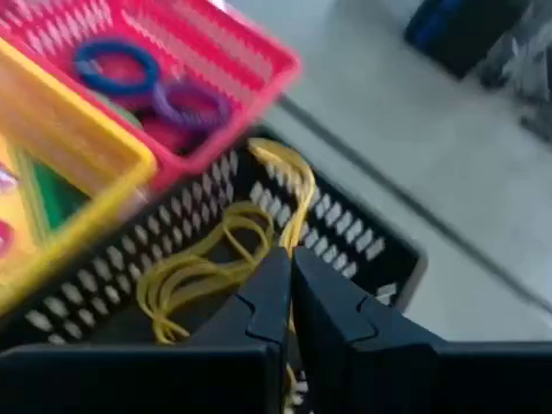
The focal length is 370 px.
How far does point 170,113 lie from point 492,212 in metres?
1.939

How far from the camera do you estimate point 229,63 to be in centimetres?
24.9

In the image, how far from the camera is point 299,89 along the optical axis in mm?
1841

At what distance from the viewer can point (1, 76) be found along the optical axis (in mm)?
170

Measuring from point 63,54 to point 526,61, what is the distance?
9.938 feet

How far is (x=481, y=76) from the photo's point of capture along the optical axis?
7.933 feet

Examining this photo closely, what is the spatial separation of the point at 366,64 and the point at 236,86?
207.4 centimetres

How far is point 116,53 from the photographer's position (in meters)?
0.261

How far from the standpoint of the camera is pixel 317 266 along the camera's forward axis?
91 mm

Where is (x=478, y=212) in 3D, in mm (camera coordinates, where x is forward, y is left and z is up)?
(1794, -955, -24)

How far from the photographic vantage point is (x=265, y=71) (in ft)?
0.787

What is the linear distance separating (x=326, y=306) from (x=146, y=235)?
0.111 m

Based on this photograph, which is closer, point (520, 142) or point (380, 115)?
point (380, 115)

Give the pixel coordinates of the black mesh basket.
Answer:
(357, 248)

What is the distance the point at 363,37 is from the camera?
7.459 ft

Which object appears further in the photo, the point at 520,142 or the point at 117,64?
the point at 520,142

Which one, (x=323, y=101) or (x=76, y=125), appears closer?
(x=76, y=125)

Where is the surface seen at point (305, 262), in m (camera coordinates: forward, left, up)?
(0.094, -0.007, -0.014)
